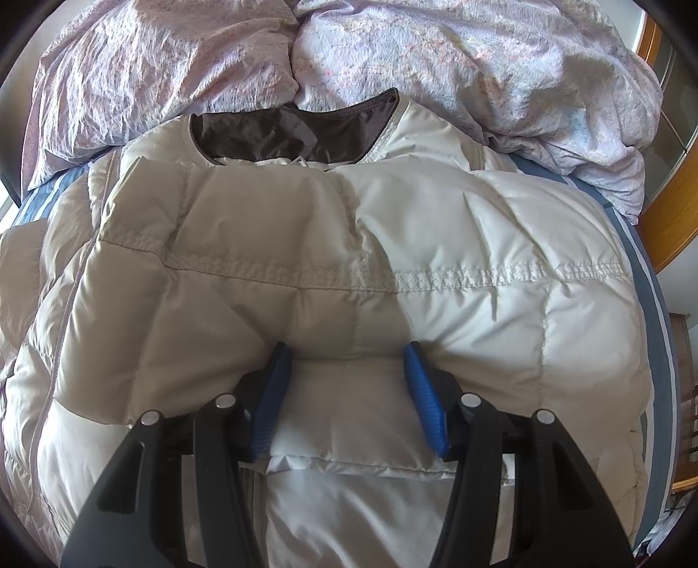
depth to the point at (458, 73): 17.3 centimetres.
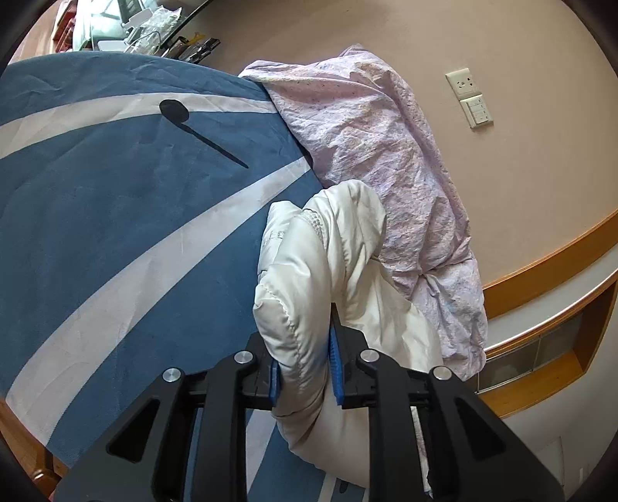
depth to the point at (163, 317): 11.7 centimetres.
